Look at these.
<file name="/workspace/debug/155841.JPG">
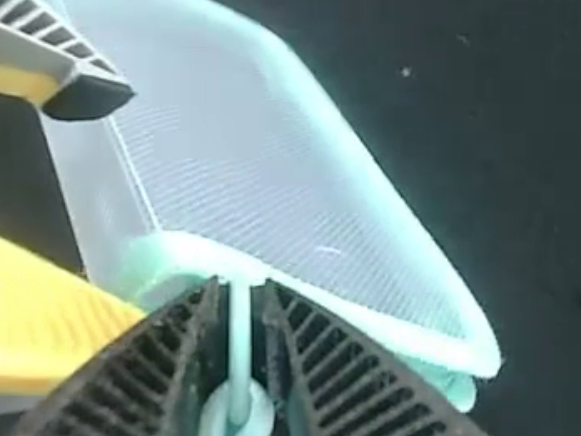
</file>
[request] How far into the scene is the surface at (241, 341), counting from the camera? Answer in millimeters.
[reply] Approximately 130 mm.
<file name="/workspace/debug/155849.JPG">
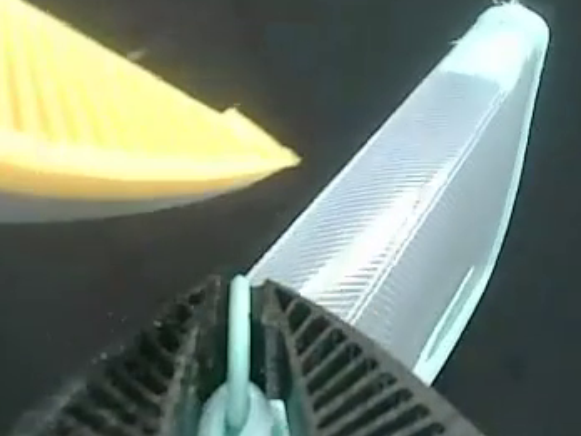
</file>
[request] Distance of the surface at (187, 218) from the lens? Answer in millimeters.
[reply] Approximately 297 mm.
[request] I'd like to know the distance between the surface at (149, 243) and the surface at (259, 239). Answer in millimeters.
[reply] Approximately 43 mm.
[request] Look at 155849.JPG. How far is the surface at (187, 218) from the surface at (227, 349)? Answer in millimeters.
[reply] Approximately 172 mm.
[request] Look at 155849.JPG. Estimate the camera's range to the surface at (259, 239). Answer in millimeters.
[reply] Approximately 303 mm.
